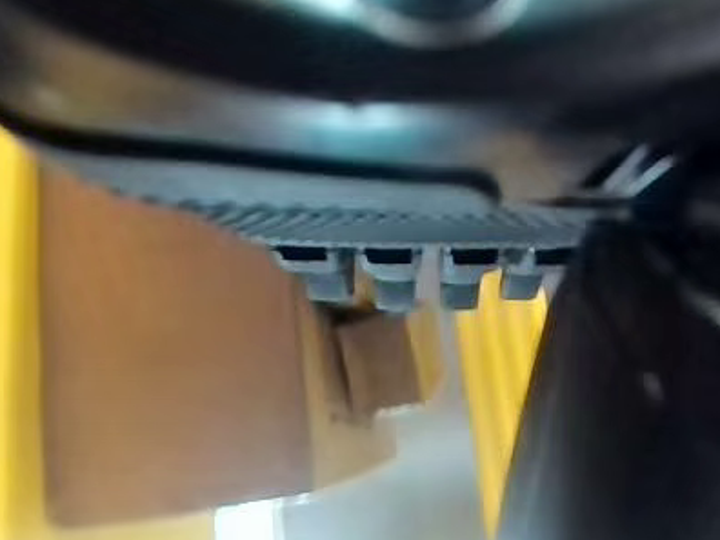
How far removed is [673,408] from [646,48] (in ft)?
0.10

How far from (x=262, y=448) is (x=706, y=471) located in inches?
21.02

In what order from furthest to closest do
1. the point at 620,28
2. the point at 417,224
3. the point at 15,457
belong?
the point at 15,457 → the point at 417,224 → the point at 620,28

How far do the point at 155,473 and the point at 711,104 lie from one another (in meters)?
0.62

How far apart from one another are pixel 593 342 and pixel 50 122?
5.6cm

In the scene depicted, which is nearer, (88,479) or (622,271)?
(622,271)

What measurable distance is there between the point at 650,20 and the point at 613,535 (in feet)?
0.15

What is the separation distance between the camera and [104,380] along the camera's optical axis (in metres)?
0.61

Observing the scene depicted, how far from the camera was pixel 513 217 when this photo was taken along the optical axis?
0.06 metres

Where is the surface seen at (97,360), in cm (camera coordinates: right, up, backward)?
(-27.6, -10.0, -61.4)

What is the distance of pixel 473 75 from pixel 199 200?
0.120ft

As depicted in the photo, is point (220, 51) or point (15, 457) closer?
point (220, 51)

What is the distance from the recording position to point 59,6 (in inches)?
1.90

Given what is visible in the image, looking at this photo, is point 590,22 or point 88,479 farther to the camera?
point 88,479

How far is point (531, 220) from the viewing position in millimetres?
64

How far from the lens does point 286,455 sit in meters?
0.53

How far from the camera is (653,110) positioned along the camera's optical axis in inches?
1.74

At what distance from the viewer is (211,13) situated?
4.7cm

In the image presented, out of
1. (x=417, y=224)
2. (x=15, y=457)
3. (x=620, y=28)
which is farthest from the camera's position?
(x=15, y=457)

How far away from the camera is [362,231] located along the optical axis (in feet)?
0.25

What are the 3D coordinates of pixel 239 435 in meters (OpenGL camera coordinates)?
(-0.120, -0.167, -0.547)

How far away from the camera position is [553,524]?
0.186 feet

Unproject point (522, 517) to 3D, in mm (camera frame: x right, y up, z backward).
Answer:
(20, -31, -64)
